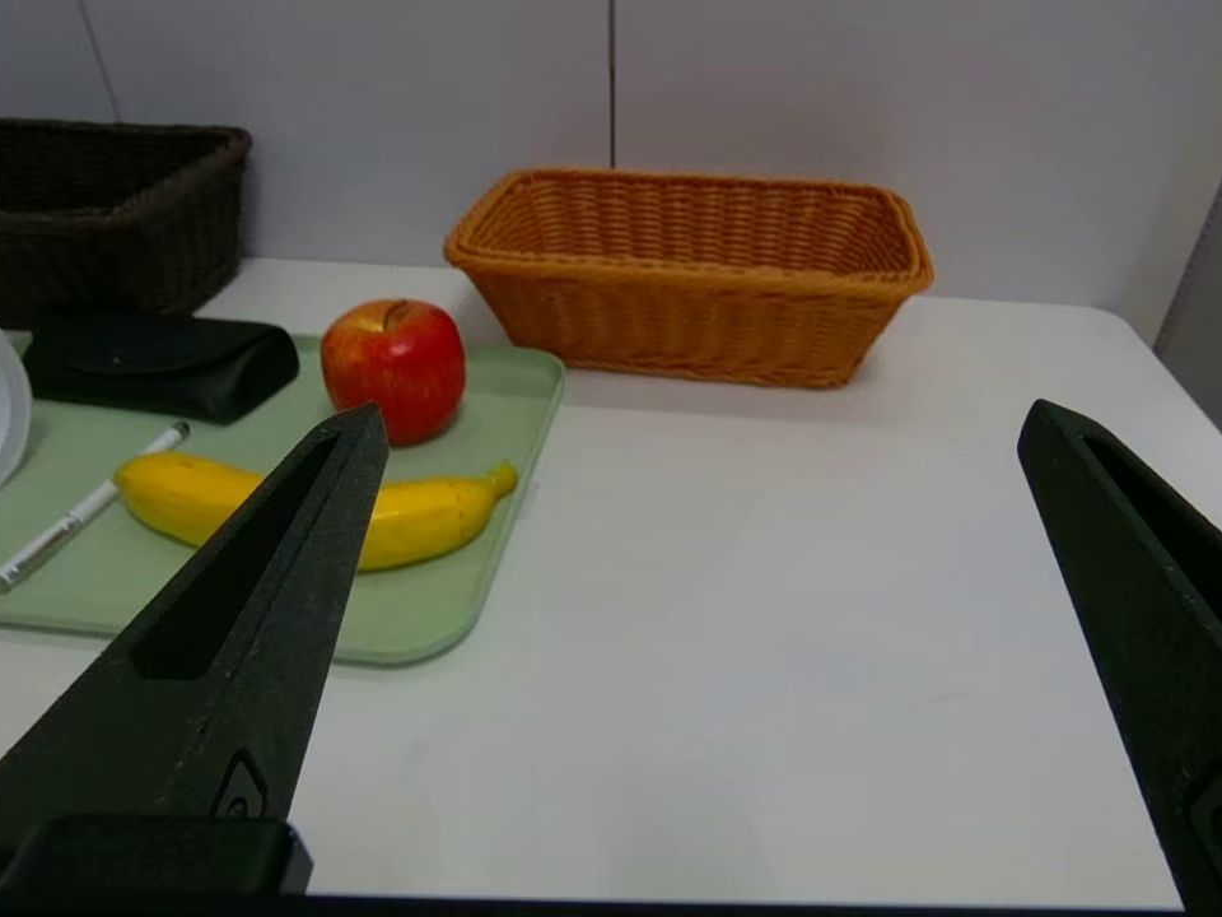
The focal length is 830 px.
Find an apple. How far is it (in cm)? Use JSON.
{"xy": [393, 348], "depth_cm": 43.3}
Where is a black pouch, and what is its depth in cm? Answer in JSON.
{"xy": [167, 364], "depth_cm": 48.4}
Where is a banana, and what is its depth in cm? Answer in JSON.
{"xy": [183, 492], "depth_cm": 38.5}
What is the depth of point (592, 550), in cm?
40.4
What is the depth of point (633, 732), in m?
0.317
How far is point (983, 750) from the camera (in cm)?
31.0
